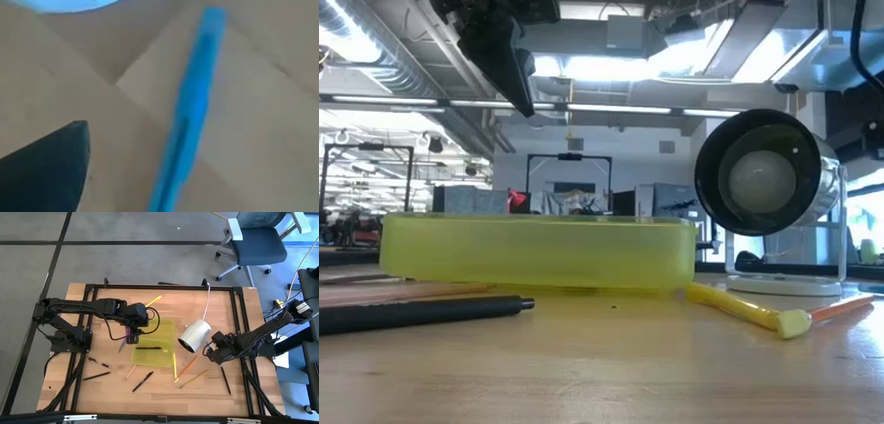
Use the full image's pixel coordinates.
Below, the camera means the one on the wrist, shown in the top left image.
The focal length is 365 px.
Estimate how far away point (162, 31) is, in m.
0.14
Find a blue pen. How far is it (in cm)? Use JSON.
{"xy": [178, 144], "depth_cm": 13.7}
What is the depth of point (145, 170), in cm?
14.0
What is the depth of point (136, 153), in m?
0.14
